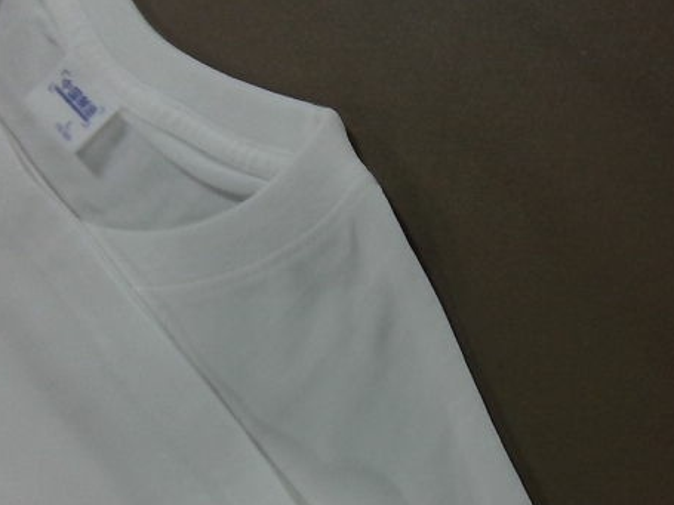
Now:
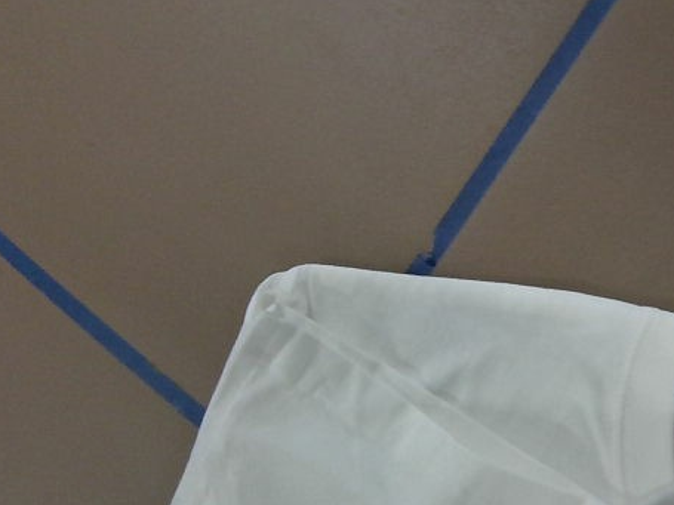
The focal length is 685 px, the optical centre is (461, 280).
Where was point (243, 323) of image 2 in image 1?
out of view
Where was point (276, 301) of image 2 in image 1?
out of view
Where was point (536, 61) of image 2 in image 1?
out of view
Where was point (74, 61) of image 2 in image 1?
out of view
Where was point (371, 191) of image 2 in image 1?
out of view
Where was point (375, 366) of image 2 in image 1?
out of view
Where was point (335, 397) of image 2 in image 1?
out of view
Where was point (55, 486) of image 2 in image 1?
out of view
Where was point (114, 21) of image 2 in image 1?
out of view
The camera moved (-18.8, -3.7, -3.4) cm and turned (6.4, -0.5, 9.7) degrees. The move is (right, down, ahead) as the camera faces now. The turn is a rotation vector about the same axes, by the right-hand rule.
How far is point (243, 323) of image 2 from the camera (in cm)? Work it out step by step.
Match in image 1: out of view, so can't triangulate
Depth by eye: about 32.6 cm
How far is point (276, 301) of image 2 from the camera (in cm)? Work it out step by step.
Match in image 1: out of view, so can't triangulate
Depth by eye: about 32.2 cm
